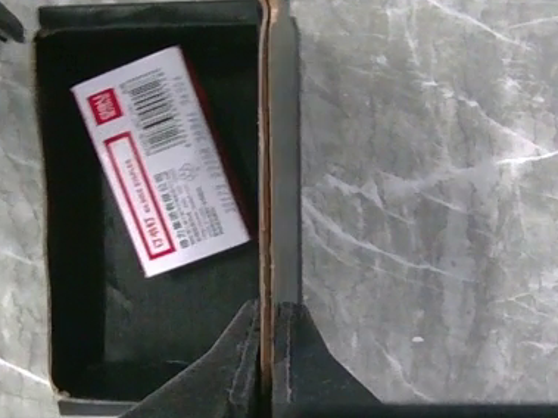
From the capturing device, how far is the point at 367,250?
22.9cm

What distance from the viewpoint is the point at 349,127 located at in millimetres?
226

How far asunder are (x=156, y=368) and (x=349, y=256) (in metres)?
0.081

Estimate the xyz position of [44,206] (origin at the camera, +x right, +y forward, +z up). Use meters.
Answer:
(-0.081, 0.224, 0.001)

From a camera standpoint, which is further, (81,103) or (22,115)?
(22,115)

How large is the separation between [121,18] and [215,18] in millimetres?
31

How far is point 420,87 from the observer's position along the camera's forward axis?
0.730 feet

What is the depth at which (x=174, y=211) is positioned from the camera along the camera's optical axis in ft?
0.703

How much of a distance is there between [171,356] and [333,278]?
66mm

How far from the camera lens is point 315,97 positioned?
22.6 centimetres

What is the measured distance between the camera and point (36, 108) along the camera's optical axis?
9.24 inches

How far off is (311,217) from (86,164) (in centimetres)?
8.2

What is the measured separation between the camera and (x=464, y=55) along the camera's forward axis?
220mm

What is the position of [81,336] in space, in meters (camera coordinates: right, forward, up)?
(-0.070, 0.226, -0.045)

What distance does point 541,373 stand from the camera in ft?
0.746

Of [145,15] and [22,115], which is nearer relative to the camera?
[145,15]

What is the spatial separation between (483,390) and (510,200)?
0.231 feet

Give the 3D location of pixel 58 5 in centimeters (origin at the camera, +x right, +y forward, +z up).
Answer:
(-7.7, 22.8, 7.1)

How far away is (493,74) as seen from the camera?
0.220m
